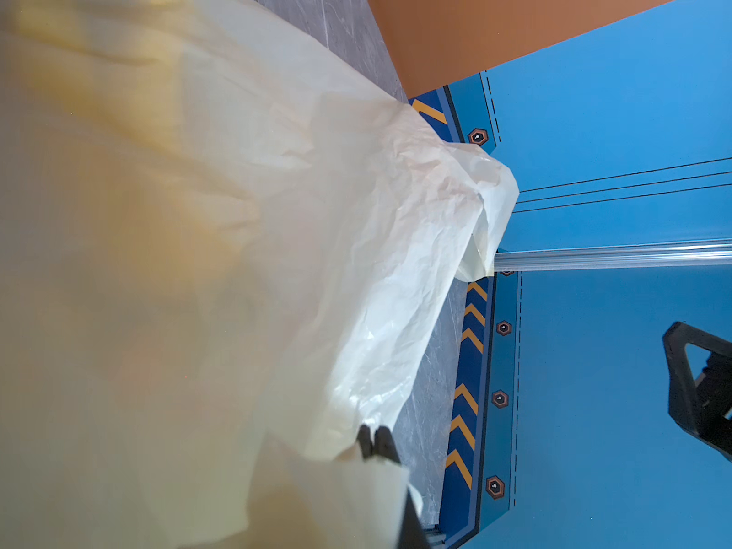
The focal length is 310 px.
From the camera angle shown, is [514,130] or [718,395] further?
[514,130]

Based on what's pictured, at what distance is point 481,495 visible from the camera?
761mm

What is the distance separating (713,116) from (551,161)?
260 millimetres

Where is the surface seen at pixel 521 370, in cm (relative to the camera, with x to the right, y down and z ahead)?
(43.7, 25.1, 85.3)

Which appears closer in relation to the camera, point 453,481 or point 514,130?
point 514,130

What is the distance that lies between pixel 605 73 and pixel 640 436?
716mm

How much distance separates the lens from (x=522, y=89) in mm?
591

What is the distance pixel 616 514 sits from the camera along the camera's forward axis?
639mm

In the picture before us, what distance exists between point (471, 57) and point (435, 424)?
73.1 centimetres

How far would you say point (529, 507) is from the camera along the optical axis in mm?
709

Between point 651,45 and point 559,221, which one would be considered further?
point 559,221

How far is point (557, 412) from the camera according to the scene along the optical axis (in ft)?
2.53

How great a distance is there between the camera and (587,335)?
32.17 inches

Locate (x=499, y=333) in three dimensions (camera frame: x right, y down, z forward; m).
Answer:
(0.409, 0.169, 0.929)

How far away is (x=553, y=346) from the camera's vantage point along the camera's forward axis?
84.6cm

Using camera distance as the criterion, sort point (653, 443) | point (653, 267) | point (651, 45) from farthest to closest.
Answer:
point (653, 267) > point (653, 443) > point (651, 45)

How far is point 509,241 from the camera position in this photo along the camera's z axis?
0.97 m

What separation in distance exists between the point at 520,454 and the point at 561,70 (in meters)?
0.80

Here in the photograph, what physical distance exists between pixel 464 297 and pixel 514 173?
0.36 metres

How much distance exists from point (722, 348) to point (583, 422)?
0.67 m

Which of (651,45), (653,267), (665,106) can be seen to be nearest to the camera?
(651,45)

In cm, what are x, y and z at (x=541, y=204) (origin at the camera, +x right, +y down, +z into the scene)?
(47.2, -17.5, 80.7)

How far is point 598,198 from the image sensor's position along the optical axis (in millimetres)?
742
